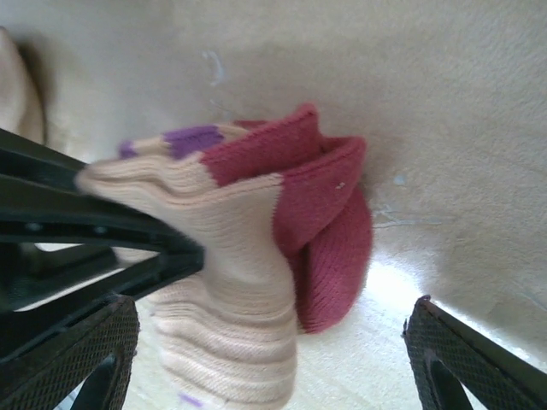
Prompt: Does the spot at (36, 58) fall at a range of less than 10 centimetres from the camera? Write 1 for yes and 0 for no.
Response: 0

